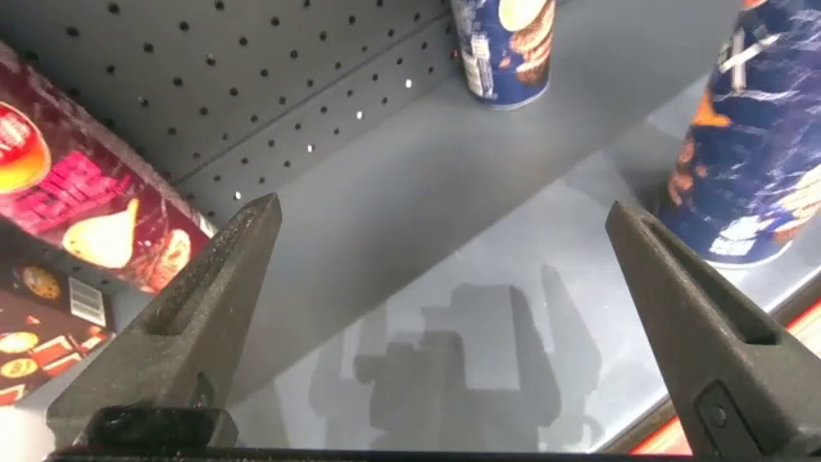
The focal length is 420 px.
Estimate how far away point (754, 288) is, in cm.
23.2
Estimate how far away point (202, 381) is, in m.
0.08
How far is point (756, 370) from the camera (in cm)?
7.5
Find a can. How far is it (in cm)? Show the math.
Position in the image: (503, 26)
Edge pixels: (462, 54), (549, 54)
Size in pixels = 549 - 462 = 87 px
Physical size: about 6.5 cm
Depth = focal length * physical size / size in pixels = 420 * 6.5 / 87 = 31.4 cm
